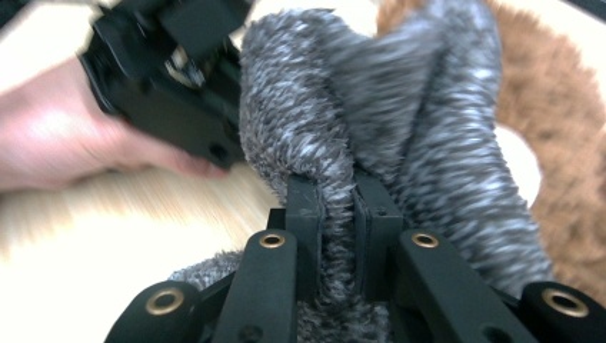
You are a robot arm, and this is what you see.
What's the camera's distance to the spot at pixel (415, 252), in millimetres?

66 mm

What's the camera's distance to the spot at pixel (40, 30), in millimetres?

289 mm

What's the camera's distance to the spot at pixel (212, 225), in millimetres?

197 mm

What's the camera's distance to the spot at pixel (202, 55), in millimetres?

136 mm

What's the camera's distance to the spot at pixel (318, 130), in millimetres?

88 mm

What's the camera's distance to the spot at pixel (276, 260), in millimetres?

64 mm

